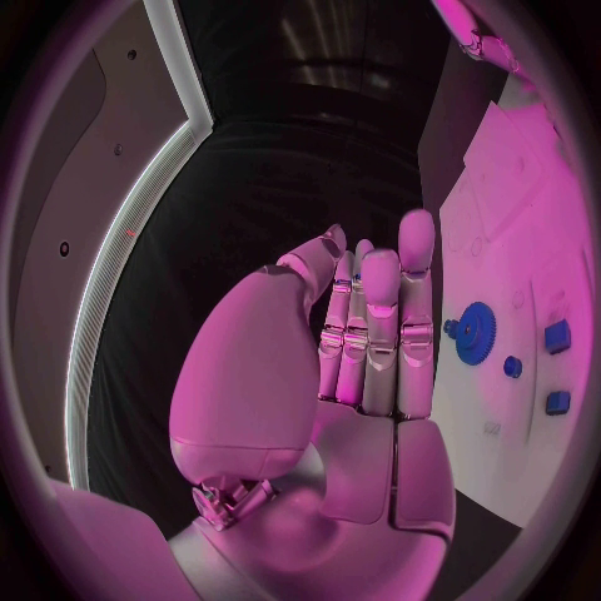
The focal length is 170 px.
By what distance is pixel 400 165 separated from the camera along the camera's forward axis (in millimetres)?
733

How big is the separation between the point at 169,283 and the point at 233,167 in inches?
27.61

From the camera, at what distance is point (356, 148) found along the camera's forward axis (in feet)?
2.64

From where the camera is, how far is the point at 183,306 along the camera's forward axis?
0.68 m

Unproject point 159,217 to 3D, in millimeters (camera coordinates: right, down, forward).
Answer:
(-1079, -509, 955)

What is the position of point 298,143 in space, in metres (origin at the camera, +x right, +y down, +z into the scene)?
(-0.022, -0.783, 0.881)

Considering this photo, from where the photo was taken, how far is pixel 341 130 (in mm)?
872

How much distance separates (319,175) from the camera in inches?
30.14

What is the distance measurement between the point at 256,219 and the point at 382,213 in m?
0.57

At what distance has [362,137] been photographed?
2.740ft

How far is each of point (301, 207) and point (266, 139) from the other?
657 millimetres

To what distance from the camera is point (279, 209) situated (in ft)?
2.41

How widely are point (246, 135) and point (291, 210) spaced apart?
0.87m

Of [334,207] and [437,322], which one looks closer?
[437,322]

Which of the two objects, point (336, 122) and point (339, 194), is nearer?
point (339, 194)

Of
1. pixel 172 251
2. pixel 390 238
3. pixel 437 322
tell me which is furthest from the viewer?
pixel 172 251

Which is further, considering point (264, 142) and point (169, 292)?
point (264, 142)

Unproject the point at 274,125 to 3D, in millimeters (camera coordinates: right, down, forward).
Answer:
(-205, -1051, 1004)

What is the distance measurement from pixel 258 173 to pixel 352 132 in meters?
0.64

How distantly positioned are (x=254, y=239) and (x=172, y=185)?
1.14 meters

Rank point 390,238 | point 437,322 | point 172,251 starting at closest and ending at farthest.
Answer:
1. point 437,322
2. point 390,238
3. point 172,251

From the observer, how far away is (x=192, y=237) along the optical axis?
79.6 centimetres

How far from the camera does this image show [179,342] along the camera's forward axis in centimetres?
63.2
